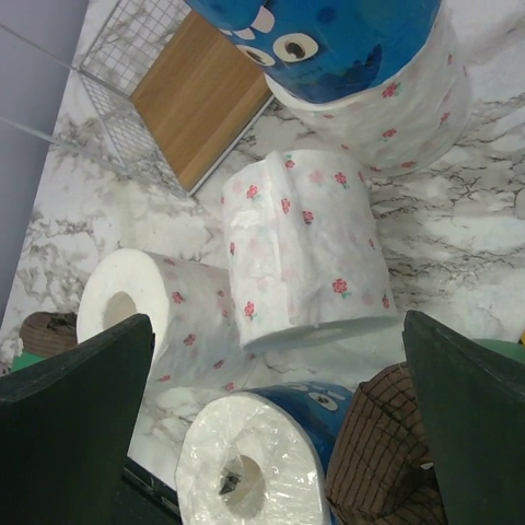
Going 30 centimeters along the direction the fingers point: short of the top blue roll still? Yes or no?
no

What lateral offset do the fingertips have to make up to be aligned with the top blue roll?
2.3 centimeters to the right

